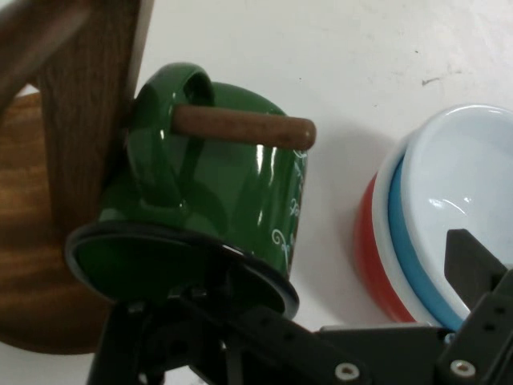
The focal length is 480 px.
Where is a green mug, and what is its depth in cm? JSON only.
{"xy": [232, 194], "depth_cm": 16.5}
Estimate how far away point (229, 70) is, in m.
0.341
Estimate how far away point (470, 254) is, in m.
0.161
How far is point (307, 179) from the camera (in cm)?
33.5
